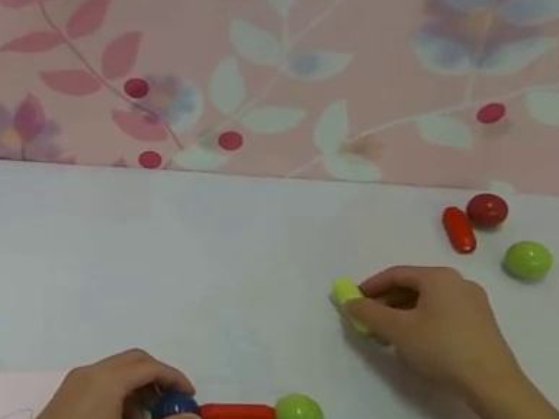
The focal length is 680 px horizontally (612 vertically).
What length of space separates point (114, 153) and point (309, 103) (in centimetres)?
20.1

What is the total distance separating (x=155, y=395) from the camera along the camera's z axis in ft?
1.618

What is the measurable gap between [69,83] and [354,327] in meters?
0.349

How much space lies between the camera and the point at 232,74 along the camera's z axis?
0.633 metres

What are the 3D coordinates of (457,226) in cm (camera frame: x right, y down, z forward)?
(15.6, 1.6, 68.0)

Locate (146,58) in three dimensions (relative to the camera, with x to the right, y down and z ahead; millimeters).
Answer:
(-122, -157, 619)

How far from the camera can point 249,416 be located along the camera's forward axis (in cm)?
49.2

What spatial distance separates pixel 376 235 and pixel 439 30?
21.0 cm

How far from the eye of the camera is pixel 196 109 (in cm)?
65.5

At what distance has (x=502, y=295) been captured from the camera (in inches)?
25.81

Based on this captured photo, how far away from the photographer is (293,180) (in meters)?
0.735

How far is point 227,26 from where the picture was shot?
1.966ft

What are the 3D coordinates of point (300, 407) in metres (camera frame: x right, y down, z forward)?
(0.012, 0.151, 0.494)

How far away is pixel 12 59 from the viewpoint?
23.11 inches

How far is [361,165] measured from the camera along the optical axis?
71.3 cm
